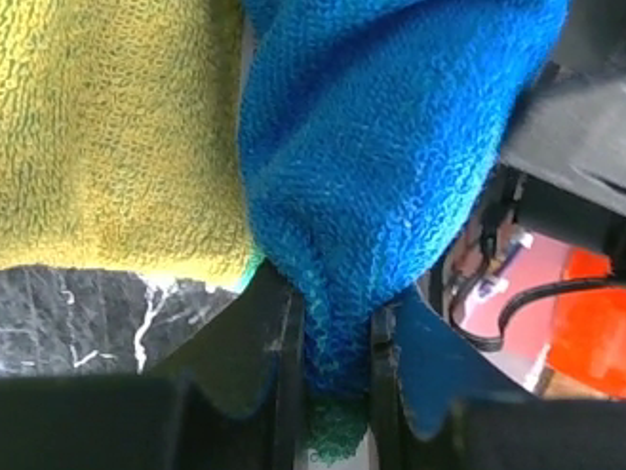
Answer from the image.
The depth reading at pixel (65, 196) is 12.6 cm.
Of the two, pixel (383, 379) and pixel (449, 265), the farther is pixel (449, 265).
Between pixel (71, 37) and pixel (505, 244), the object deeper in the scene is pixel (505, 244).
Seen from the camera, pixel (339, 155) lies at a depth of 10.8 cm.
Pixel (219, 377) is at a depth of 7.8 cm.
